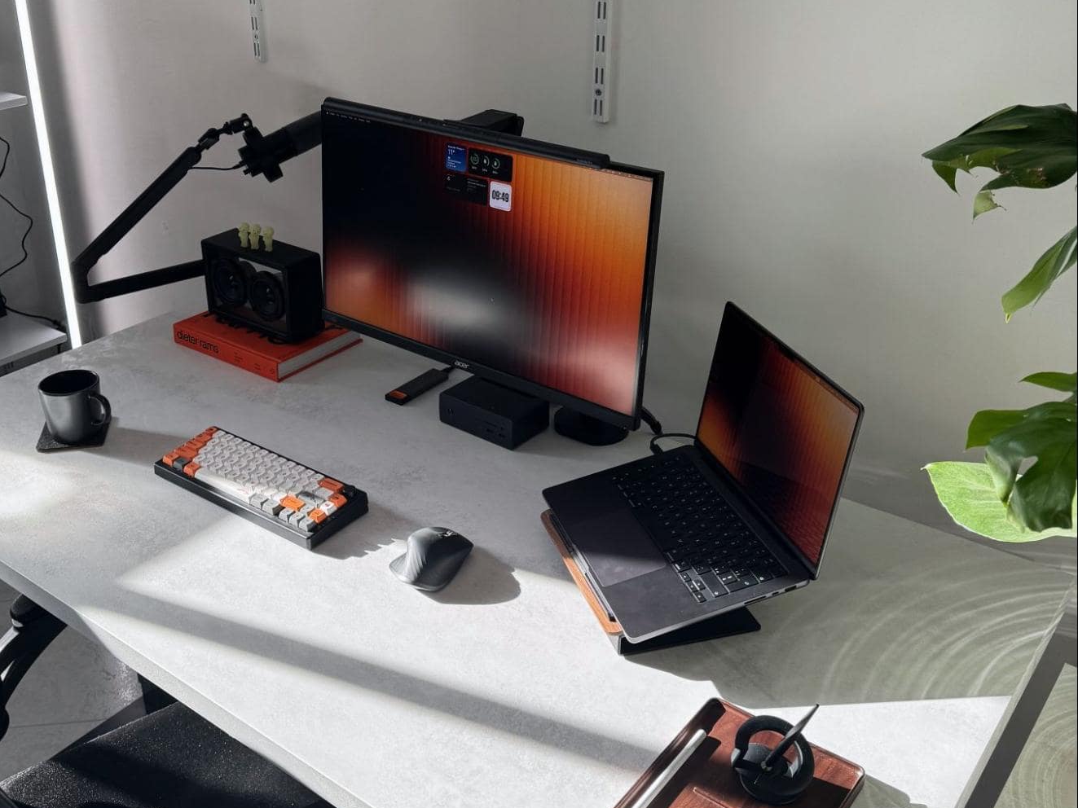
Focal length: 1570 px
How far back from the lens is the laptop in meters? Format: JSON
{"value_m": 1.88}
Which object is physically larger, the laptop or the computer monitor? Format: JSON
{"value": "computer monitor"}
